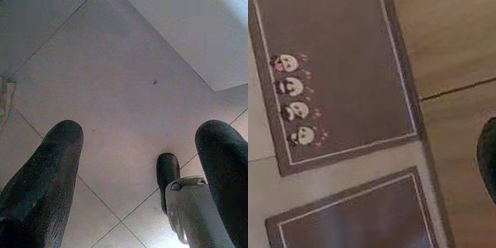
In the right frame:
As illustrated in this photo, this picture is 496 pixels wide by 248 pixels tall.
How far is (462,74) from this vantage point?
38.69 inches

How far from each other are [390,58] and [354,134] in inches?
9.25

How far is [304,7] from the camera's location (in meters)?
0.876

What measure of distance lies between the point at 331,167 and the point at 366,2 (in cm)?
40.7

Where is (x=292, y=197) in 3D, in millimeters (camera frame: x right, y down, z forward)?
(-147, 134, 792)

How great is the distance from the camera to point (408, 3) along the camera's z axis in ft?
3.396

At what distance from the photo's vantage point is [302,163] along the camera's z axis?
82.1 cm

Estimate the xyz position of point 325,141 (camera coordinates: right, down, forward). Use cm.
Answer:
(-9.4, 3.5, 86.9)

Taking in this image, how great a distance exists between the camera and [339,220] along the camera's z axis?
86.3 centimetres

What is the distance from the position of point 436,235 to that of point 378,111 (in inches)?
12.41

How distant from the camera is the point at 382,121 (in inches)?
39.44

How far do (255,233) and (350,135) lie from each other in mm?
298

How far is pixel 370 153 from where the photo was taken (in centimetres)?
96.0

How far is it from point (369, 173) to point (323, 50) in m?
0.280

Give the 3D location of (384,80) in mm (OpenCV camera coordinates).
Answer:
(27, -102, 1029)

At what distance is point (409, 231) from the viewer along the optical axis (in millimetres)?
1017

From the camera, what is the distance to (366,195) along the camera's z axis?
0.929 metres

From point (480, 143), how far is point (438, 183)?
98.1 centimetres
